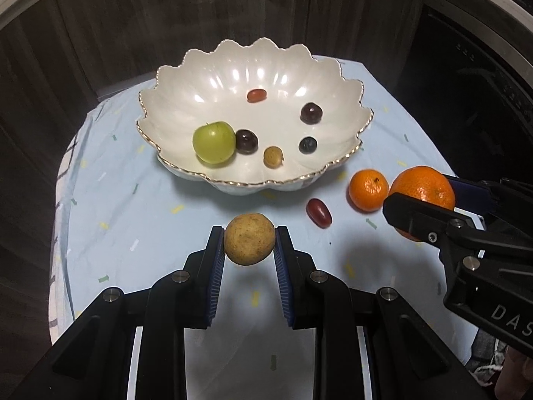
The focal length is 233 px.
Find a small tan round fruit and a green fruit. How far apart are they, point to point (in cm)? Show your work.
Small tan round fruit: at (249, 239), depth: about 10.6 cm
Green fruit: at (214, 142), depth: about 23.9 cm
Gap across the image: about 7.3 cm
Depth gap = 23.9 - 10.6 = 13.3 cm
Total distance = sqrt(gap across the image^2 + depth gap^2) = sqrt(7.3^2 + 13.3^2) = 15.2 cm
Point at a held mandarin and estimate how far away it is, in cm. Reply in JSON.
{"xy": [423, 187], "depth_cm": 9.8}
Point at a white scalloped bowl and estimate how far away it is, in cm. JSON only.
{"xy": [176, 95], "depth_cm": 30.6}
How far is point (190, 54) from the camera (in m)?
0.320
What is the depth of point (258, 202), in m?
0.247
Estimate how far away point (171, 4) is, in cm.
38.6
